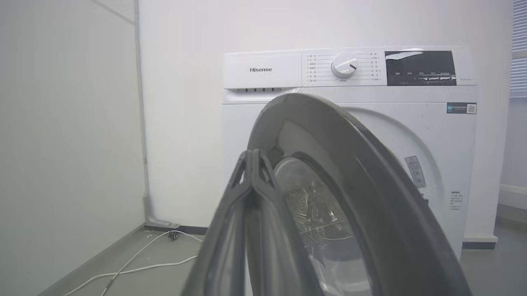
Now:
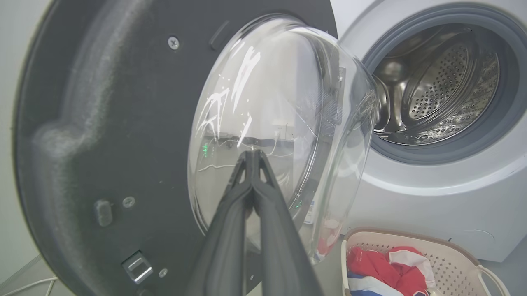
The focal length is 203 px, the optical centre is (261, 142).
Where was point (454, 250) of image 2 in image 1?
out of view
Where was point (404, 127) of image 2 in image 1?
[336, 216]
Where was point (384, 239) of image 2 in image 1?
out of view
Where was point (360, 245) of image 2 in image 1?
out of view
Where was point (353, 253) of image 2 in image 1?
out of view
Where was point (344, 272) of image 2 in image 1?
out of view
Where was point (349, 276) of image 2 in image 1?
out of view
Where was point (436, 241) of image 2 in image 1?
out of view
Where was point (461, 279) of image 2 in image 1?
out of view
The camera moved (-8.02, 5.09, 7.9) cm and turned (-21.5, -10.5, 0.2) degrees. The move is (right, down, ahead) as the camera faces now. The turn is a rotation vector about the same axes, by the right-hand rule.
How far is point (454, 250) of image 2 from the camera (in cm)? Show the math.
Match in image 1: out of view, so can't triangulate
Depth ≈ 45.7 cm
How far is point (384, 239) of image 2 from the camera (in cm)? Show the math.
Match in image 1: out of view, so can't triangulate
Depth ≈ 52.2 cm
